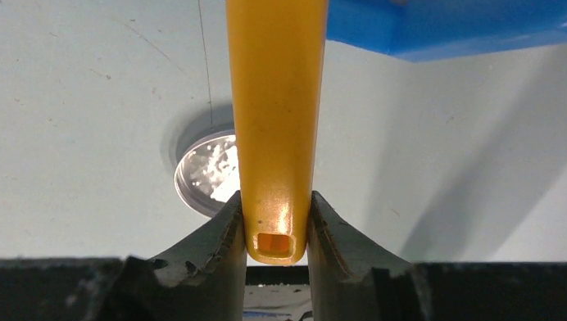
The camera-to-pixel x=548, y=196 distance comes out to 293 mm.
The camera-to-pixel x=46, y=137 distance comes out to 214 mm.
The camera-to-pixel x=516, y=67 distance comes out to 206 mm.
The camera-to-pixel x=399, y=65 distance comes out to 200 mm.
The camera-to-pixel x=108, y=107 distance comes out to 203 mm.
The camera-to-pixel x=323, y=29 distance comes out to 82 mm.
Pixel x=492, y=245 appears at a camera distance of 338 mm.
